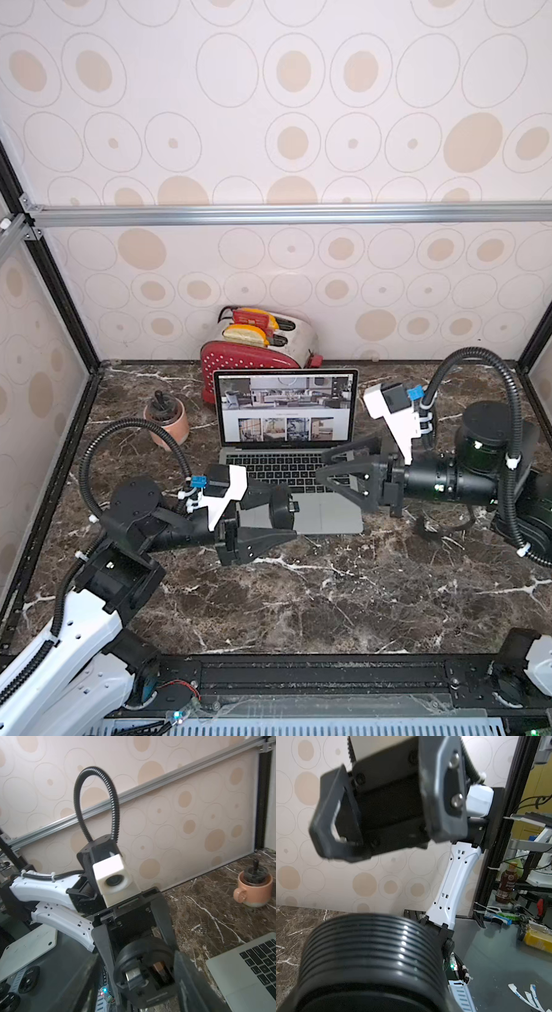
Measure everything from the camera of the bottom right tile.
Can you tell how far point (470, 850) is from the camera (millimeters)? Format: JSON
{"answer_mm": 493}
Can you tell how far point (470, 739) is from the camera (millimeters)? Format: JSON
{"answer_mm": 677}
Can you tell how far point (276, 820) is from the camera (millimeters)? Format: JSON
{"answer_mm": 656}
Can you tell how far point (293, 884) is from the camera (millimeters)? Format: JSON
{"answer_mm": 737}
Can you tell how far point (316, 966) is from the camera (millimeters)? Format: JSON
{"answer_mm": 57}
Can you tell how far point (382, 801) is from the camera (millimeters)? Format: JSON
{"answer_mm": 150}
